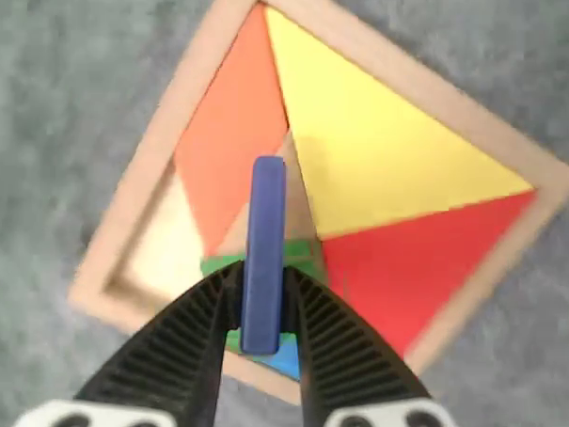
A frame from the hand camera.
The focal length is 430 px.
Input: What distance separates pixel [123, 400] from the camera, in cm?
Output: ~7.8 cm.
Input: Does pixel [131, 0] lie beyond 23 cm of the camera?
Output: No.
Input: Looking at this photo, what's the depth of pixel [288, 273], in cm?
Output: ~12.2 cm.
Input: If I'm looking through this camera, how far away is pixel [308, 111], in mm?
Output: ~122 mm.
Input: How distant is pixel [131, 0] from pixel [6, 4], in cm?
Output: ~3.6 cm.
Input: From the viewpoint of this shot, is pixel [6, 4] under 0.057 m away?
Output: No.
